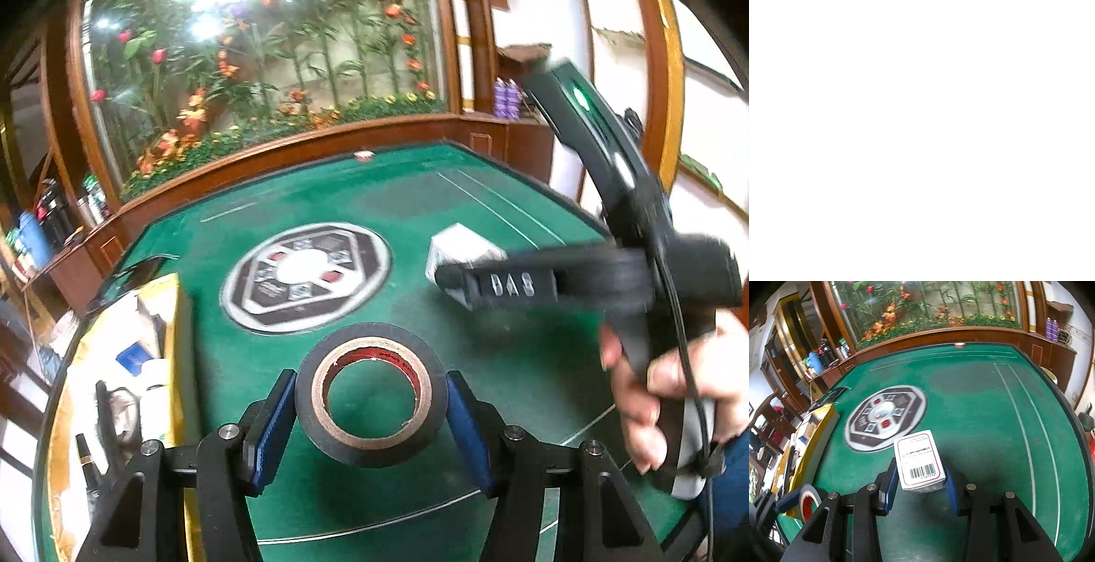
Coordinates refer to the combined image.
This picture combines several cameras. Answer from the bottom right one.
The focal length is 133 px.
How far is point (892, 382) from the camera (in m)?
0.350
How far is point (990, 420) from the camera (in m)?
0.189
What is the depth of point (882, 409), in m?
0.275
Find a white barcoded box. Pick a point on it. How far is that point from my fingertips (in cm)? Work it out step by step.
Where the fingertips would meet: at (922, 463), depth ~ 12.9 cm
White barcoded box: at (920, 460), depth ~ 10.1 cm
Ahead = object depth - fingertip depth = 10.1 - 12.9 = -2.8 cm
Right of the fingertips ~ -0.2 cm
Down from the fingertips ~ -1.0 cm
Total distance = sqrt(ahead**2 + right**2 + down**2) = sqrt((-2.8)**2 + (-0.2)**2 + (-1.0)**2) = 3.0 cm
